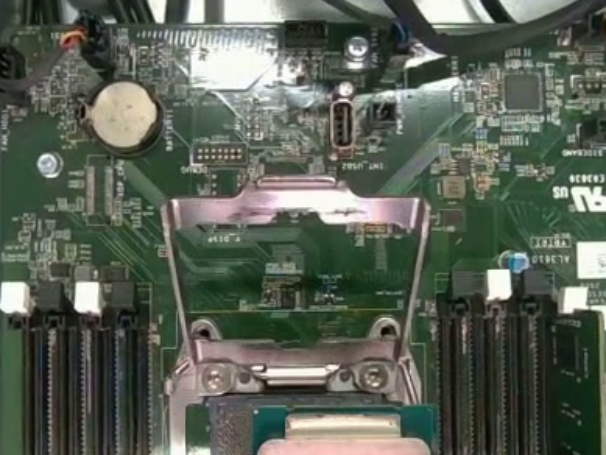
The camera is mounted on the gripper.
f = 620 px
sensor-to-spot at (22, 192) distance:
190 millimeters
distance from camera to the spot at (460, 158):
193 millimeters
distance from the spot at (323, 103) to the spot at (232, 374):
87 millimeters
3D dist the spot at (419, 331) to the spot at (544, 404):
43 millimeters
